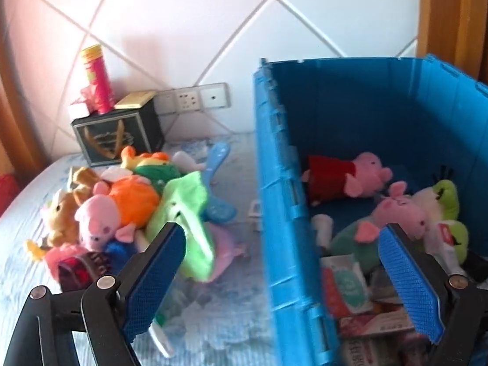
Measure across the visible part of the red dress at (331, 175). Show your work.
Physical size ≈ 8.9 cm
Endpoints: (331, 158), (331, 199)
Size in pixels = 199 − 158 = 41 px
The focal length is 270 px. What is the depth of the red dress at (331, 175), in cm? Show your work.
Distance from the camera = focal length × physical size ÷ size in pixels = 270 × 8.9 ÷ 41 = 58.6 cm
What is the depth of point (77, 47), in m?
0.654
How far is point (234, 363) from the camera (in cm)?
31.5
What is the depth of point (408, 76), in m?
0.570
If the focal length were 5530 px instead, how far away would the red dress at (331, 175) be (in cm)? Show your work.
Distance from the camera = focal length × physical size ÷ size in pixels = 5530 × 8.9 ÷ 41 = 1200.4 cm
